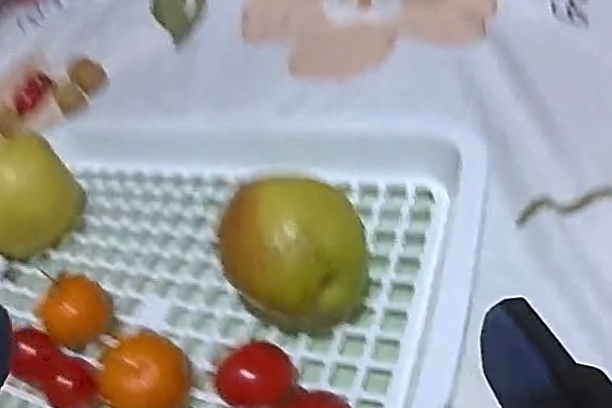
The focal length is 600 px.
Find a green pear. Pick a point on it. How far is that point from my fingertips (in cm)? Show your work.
Where the fingertips would meet: at (245, 297), depth ~ 12.9 cm
Green pear: at (290, 237), depth ~ 23.7 cm
Forward = object depth - fingertip depth = 23.7 - 12.9 = 10.8 cm
Right of the fingertips ~ 1.9 cm
Down from the fingertips ~ 0.6 cm
Total distance = sqrt(forward**2 + right**2 + down**2) = sqrt(10.8**2 + 1.9**2 + 0.6**2) = 11.0 cm
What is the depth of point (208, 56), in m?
0.508
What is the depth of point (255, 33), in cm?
51.1
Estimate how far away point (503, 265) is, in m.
0.264
